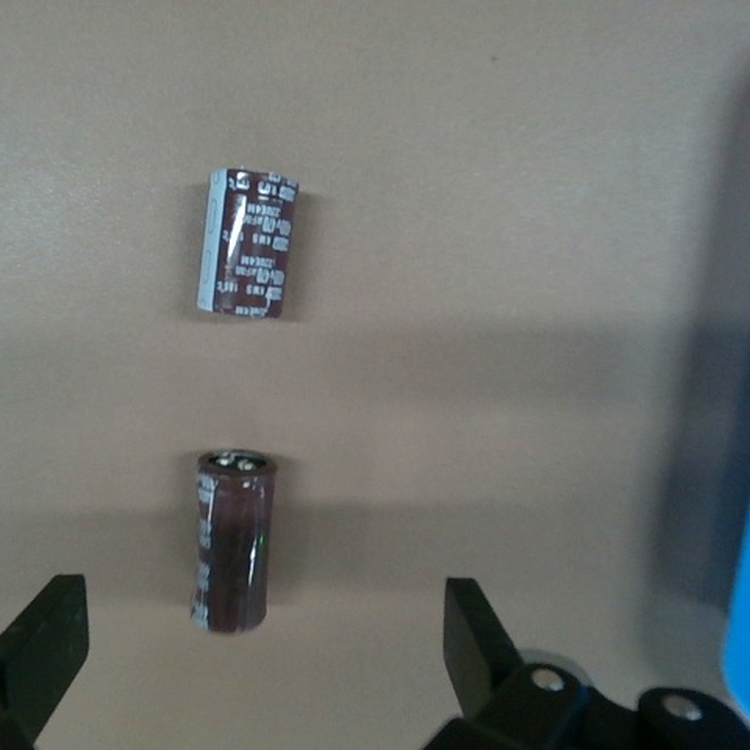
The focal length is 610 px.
Q1. Quick check: width of the brown electrolytic capacitor near x=233, y=477?
A1. I'd estimate 2.5 cm.

Q2. Find the distance between the brown electrolytic capacitor near x=233, y=477 and the camera.
A2. 21.0 cm or so.

Q3. What's the end-to-end length of the brown electrolytic capacitor near x=233, y=477?
A3. Somewhere around 6.6 cm.

